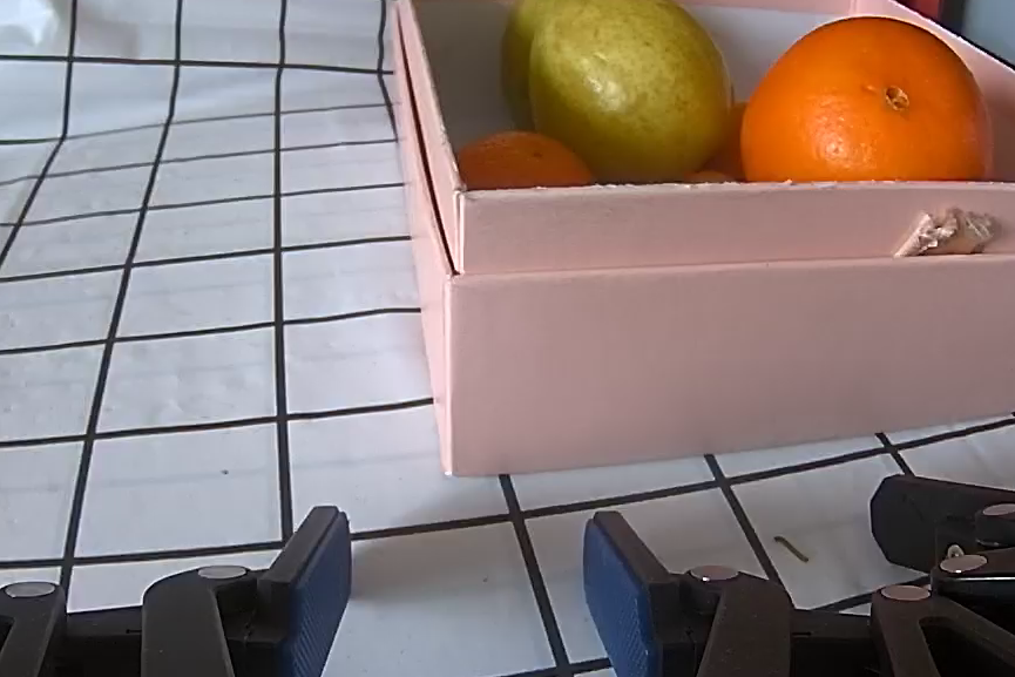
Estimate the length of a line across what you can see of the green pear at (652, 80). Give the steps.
Real span ≈ 5.9 cm
Edges: (527, 80), (730, 80)
Span in pixels = 730 - 527 = 203 px
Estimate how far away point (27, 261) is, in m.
0.26
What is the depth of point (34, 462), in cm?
18.9
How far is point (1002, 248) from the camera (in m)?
0.17
